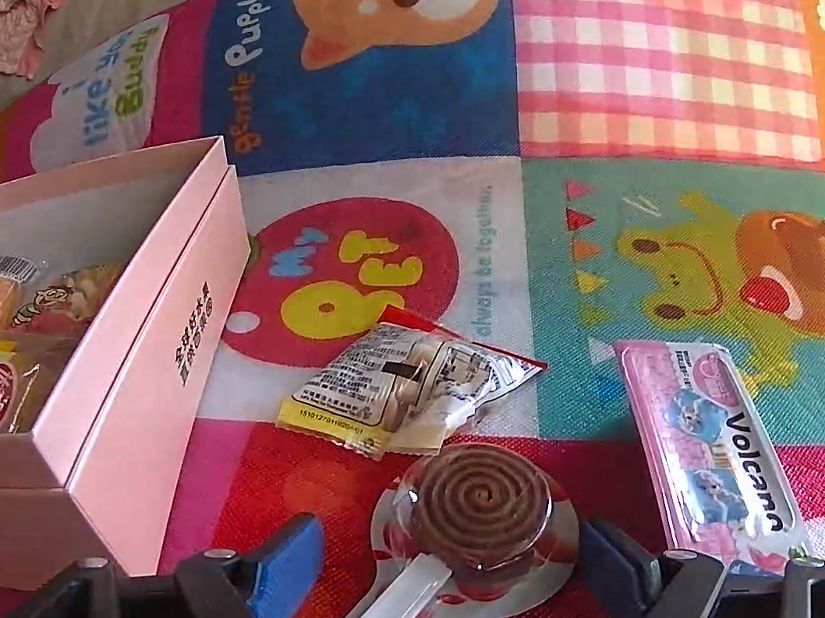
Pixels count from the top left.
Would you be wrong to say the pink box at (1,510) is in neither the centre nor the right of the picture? No.
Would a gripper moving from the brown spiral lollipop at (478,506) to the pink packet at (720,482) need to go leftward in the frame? No.
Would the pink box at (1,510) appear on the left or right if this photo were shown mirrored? Right.
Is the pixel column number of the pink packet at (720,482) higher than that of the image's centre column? Yes.
